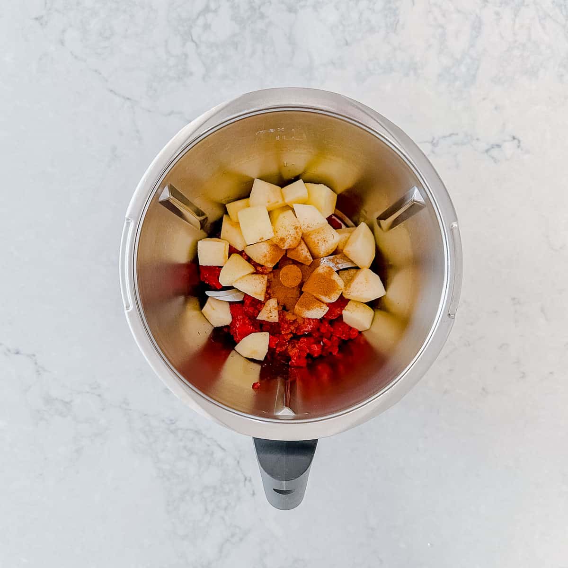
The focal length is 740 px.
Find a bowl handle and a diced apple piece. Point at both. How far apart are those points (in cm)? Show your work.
Bowl handle: at (284, 469), depth ≈ 43.1 cm
Diced apple piece: at (360, 246), depth ≈ 47.3 cm
Offset across the image ≈ 14.1 cm
Depth offset = 47.3 - 43.1 = 4.2 cm
Total distance = √(offset across the image² + depth offset²) = √(14.1² + 4.2²) = 14.7 cm
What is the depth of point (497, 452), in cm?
54.4
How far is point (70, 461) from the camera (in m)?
0.548
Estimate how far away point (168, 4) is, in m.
0.522
